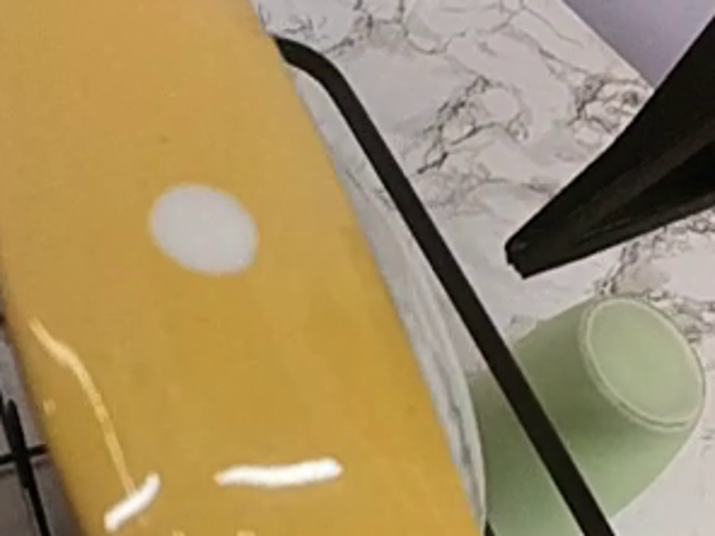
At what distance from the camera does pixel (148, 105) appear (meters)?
Roughly 0.063 meters.
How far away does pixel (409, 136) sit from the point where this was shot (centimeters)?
Its depth is about 46.6 centimeters.
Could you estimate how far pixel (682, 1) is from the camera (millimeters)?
That's 623 millimeters.
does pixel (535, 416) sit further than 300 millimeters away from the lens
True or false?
false
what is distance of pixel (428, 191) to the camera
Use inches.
17.4 inches or so.
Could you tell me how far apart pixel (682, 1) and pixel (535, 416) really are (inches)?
Around 20.6 inches, point to point.
